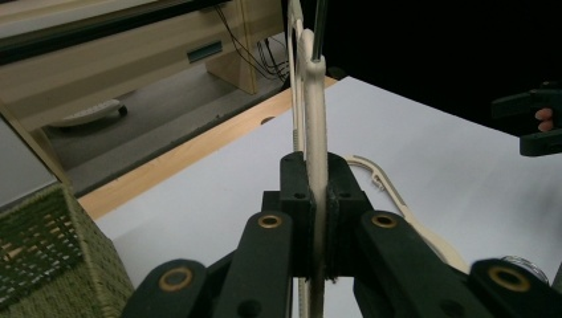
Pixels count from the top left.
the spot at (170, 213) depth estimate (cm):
44.4
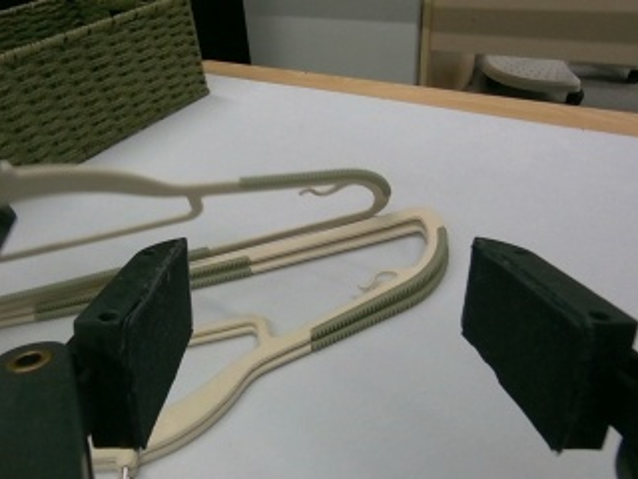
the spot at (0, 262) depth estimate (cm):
32.7
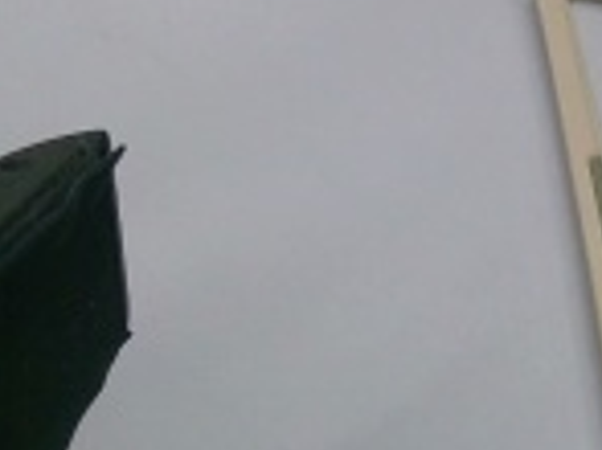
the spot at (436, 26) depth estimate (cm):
38.3
